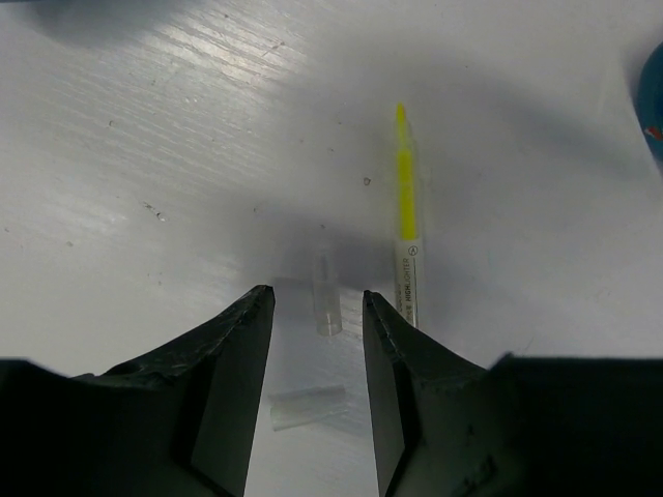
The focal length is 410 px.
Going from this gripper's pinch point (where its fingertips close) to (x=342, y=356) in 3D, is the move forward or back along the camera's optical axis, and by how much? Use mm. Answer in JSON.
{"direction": "forward", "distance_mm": 20}

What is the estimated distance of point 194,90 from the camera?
0.435 feet

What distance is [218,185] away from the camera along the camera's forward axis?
0.14m

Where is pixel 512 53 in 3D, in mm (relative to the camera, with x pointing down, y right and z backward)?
(-65, 59, -132)

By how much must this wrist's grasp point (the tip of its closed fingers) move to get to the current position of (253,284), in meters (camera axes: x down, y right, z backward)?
(-0.004, -0.024, -0.008)

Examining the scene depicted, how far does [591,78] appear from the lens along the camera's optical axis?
13.5cm

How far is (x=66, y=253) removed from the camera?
150 mm

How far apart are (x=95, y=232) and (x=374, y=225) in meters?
0.10

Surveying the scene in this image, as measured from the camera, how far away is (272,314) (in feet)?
0.53

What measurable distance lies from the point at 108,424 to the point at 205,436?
1.19 inches

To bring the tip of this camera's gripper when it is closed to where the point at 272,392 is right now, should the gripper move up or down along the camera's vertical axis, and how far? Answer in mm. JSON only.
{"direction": "down", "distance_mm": 44}

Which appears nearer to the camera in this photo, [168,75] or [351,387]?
[168,75]

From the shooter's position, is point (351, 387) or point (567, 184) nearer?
point (567, 184)

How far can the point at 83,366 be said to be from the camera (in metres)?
0.17

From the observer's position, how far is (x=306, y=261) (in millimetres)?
155

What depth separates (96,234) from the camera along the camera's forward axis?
0.15 meters

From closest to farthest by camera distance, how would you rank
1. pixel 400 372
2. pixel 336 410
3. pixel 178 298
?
pixel 400 372 < pixel 178 298 < pixel 336 410

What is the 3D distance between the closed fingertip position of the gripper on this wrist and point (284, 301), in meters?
0.02

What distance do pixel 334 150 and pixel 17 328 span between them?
0.471ft

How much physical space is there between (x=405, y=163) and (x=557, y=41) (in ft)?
0.20

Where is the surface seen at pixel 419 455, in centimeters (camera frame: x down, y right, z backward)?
(3.1, 1.4, -6.3)

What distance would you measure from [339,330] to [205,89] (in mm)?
102

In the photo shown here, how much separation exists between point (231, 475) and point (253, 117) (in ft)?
0.35

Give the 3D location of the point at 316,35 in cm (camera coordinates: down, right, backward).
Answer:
(-6.9, -0.5, -12.8)

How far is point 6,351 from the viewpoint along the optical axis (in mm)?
164

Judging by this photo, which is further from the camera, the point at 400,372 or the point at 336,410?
the point at 336,410

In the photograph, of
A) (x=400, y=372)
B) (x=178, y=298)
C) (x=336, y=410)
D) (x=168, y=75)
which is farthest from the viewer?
(x=336, y=410)
